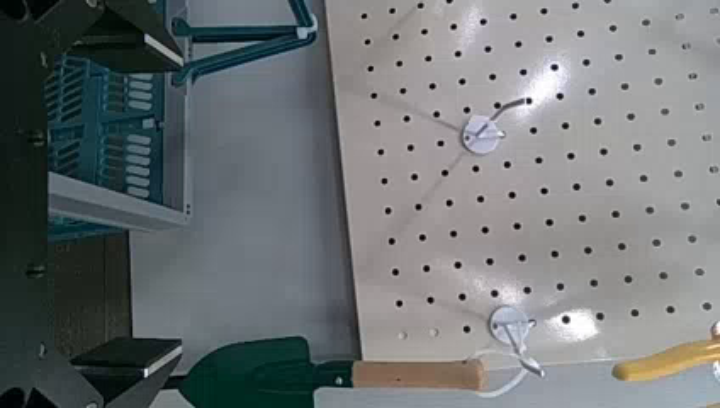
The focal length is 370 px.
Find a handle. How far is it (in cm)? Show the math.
Location: (459, 374)
Edge pixels: (354, 375), (484, 375)
Apparent span = 484 - 354 = 130 px
Actual span: about 8.7 cm
Depth = focal length * actual span / apparent span = 370 * 8.7 / 130 = 24.8 cm
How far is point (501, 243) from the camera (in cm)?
33.7
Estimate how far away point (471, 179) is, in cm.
34.6
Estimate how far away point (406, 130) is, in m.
0.36
